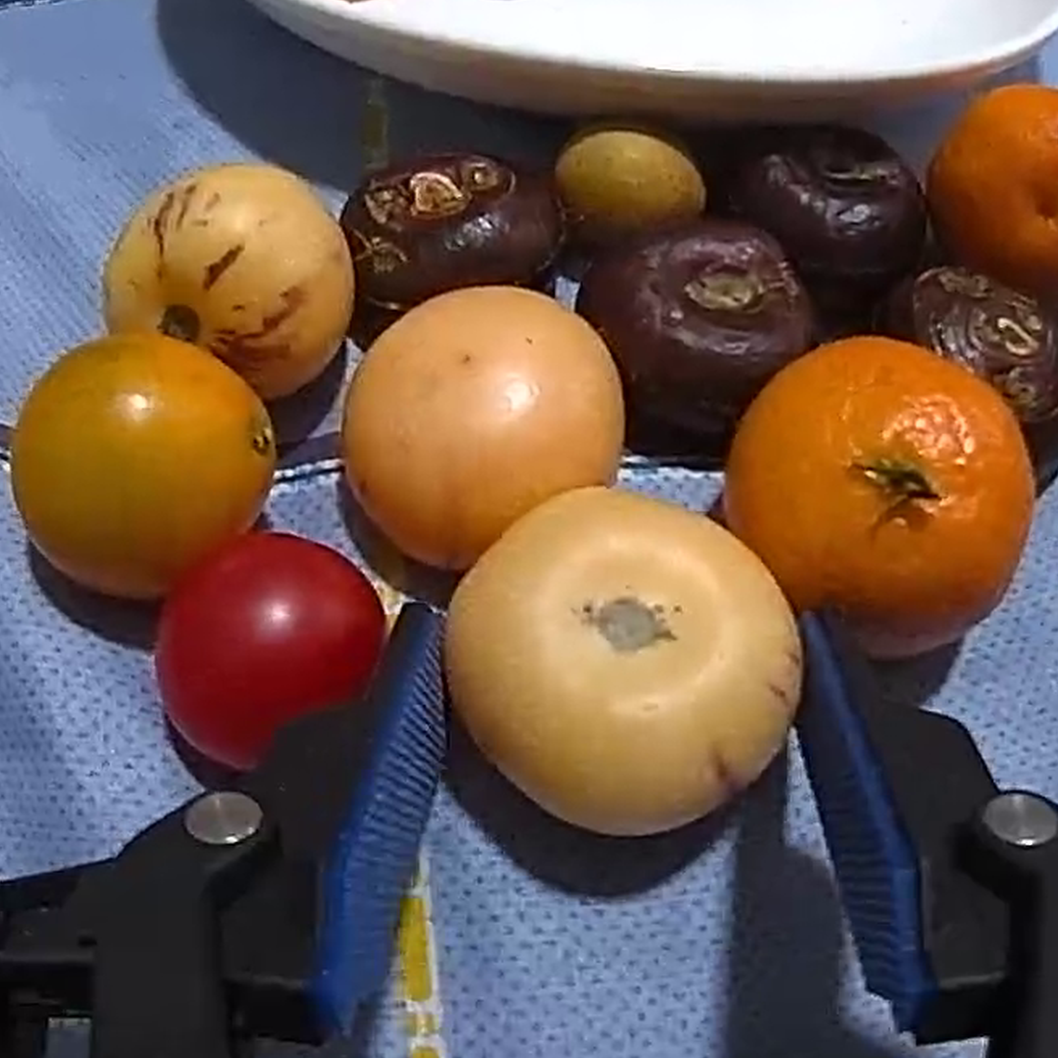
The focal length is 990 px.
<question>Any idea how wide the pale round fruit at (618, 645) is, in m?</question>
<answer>0.041 metres</answer>
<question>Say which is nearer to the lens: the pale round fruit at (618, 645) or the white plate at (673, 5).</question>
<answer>the pale round fruit</answer>
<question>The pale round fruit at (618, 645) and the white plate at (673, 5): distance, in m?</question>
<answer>0.185 metres</answer>
